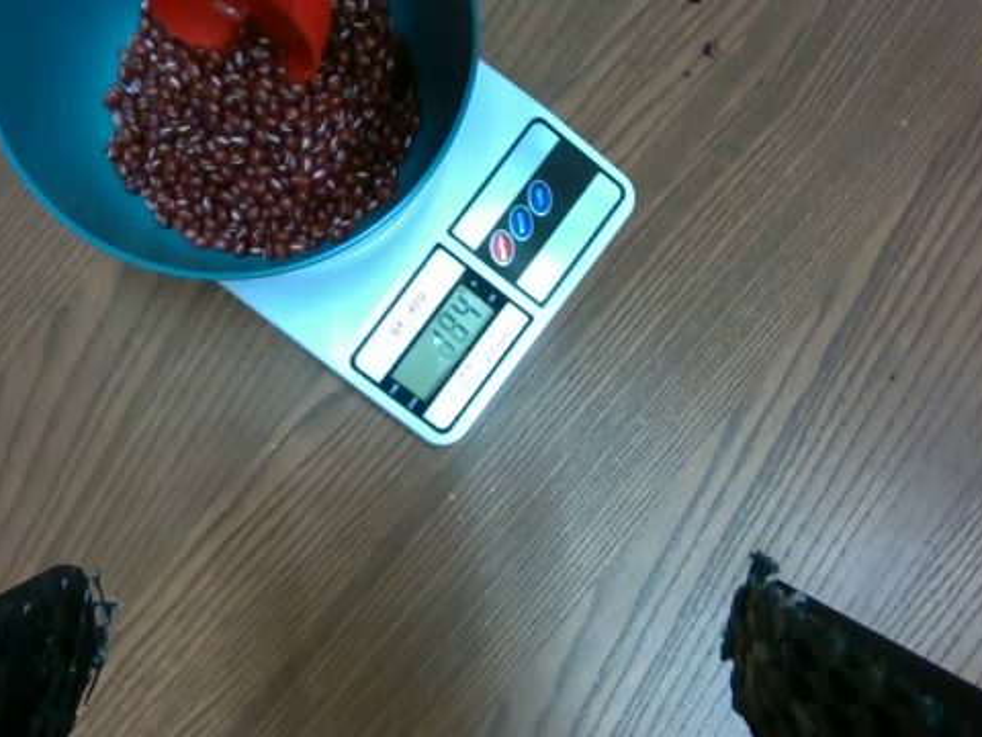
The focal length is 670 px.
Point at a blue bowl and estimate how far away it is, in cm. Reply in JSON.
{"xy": [48, 41], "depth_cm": 24.5}
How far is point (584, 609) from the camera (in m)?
0.31
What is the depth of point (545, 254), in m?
0.30
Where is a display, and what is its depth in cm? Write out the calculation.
Location: (440, 349)
Edges: (408, 390), (478, 296)
Size in the image = √((478 - 408)² + (390 - 296)²) = 117 px
Real size ≈ 5.3 cm
Depth = focal length × real size / size in the image = 670 × 5.3 / 117 = 30.4 cm
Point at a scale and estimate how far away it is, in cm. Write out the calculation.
Location: (422, 314)
Edges: (335, 372), (539, 105)
Size in the image = √((539 - 335)² + (372 - 105)²) = 336 px
Real size ≈ 15.2 cm
Depth = focal length × real size / size in the image = 670 × 15.2 / 336 = 30.3 cm
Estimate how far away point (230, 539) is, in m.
0.31
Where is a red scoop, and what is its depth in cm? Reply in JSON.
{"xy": [203, 29], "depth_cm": 25.9}
